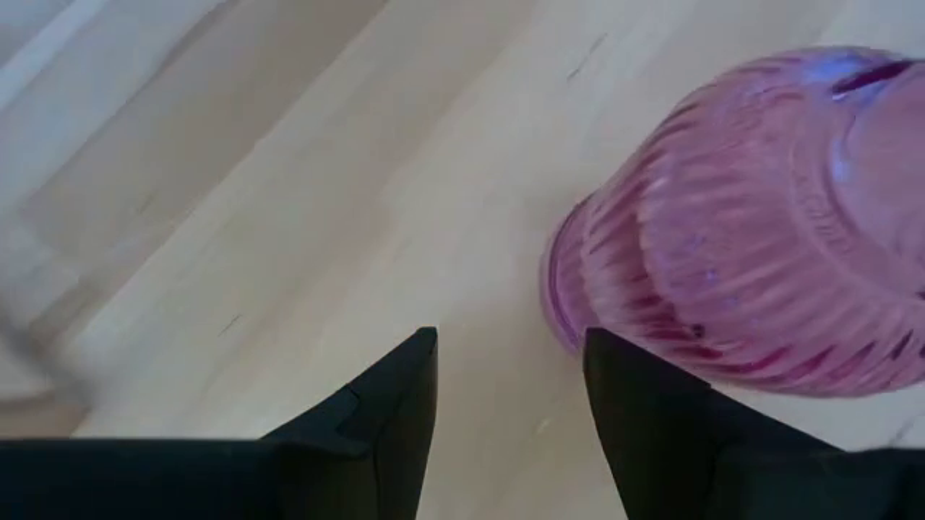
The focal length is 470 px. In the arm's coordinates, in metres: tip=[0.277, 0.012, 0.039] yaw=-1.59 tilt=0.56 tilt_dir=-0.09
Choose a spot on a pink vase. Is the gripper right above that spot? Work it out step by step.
Pink vase: at (737, 230)
Going straight down, the gripper lands at: (489, 351)
Error right in the picture ~ 0.034 m
Error up in the picture ~ 0.018 m
Picture right, in the arm's axes = (cos(yaw), sin(yaw)) = (cos(-1.59), sin(-1.59)) = (-0.019, -1.000)
Picture up, in the arm's axes = (-sin(yaw), cos(yaw)) = (1.000, -0.019)
Move = error right * picture right + error up * picture up = 0.034 * (-0.019, -1.000) + 0.018 * (1.000, -0.019) = (0.017, -0.034) m
New position = tip + move = (0.277, 0.012) + (0.017, -0.034) = (0.294, -0.022) m
Distance to move = sqrt(0.017**2 + (-0.034)**2) = 0.038 m
Lined up (within 0.02 m)? 0.038 >= 0.02, so no
